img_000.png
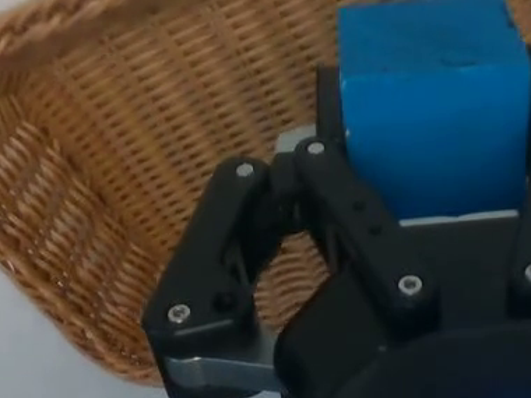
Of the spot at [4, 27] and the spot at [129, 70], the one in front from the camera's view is the spot at [4, 27].
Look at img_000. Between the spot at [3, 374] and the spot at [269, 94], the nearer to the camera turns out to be the spot at [269, 94].
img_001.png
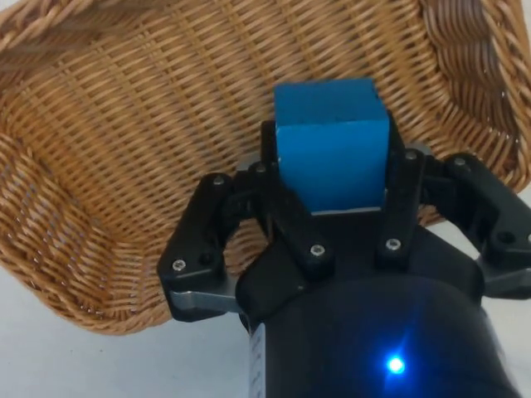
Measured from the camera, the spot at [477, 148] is 0.27 metres away.
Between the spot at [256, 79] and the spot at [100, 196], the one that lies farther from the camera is the spot at [100, 196].
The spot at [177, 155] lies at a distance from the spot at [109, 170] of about 0.04 metres.
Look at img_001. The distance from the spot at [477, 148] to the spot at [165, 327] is 0.29 metres.
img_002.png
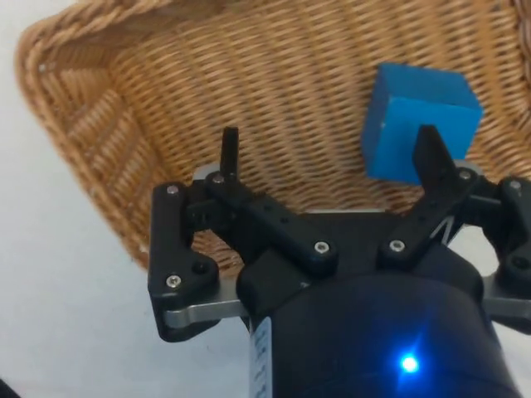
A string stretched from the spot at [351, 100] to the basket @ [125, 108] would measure 0.14 metres.
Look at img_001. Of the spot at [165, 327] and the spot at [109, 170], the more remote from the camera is the spot at [165, 327].
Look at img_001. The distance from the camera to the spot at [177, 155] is 0.31 metres.
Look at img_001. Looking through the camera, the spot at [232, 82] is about 0.28 metres away.
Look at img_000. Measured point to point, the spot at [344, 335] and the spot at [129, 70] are 0.27 metres apart.
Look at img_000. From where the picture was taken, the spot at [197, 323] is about 0.15 metres away.
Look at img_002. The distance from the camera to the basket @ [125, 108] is 0.33 metres.
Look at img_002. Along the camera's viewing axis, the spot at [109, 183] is 0.31 metres out.
